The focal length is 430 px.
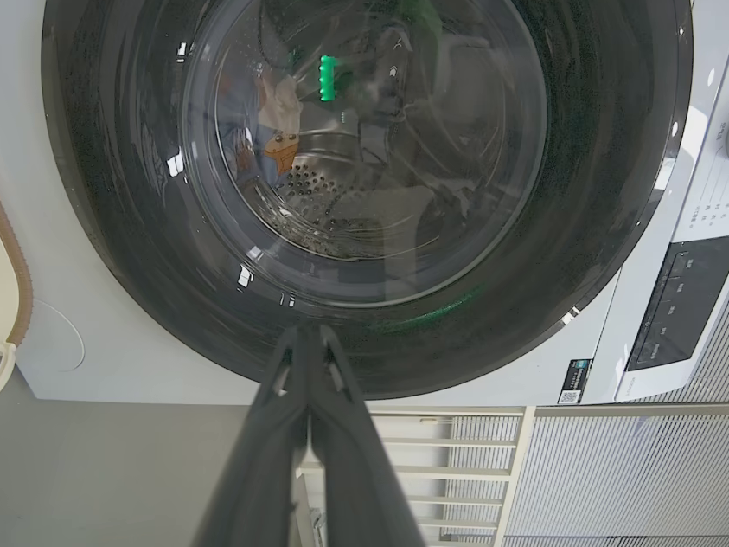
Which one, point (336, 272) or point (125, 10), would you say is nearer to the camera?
point (125, 10)

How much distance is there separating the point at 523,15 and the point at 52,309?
20.04 inches

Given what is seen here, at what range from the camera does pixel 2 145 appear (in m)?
0.324

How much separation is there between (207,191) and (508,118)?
25.8cm

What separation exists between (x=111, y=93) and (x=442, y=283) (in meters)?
0.307

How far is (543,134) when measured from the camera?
0.330m

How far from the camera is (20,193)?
1.142 feet

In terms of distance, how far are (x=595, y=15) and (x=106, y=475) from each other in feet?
2.806

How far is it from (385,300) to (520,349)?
0.402 feet

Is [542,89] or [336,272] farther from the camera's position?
[336,272]

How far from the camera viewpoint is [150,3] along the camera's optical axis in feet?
0.836

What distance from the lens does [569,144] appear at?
32.2cm

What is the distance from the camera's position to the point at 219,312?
14.68 inches

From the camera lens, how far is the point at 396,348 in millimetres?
392

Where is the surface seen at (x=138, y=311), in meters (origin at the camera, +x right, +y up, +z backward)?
(-0.235, -0.040, -0.414)

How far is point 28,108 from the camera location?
1.013ft

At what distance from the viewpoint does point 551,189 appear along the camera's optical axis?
1.108 ft

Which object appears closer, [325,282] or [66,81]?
[66,81]

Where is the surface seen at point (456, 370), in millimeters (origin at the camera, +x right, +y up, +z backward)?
(80, -88, -390)

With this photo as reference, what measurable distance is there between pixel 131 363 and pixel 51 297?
110 millimetres

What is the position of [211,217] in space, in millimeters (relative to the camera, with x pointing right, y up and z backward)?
(-139, 50, -366)
